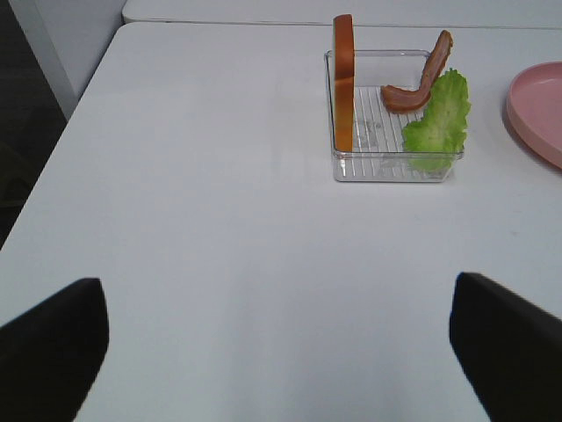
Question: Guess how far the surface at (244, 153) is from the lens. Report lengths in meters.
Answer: 0.510 meters

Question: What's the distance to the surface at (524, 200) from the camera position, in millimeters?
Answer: 462 millimeters

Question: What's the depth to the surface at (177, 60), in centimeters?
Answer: 63.5 centimeters

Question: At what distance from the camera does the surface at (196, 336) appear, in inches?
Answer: 14.4 inches

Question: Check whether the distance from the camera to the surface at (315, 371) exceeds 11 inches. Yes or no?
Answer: yes

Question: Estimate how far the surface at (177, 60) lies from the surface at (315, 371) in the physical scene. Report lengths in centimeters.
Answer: 47.5 centimeters

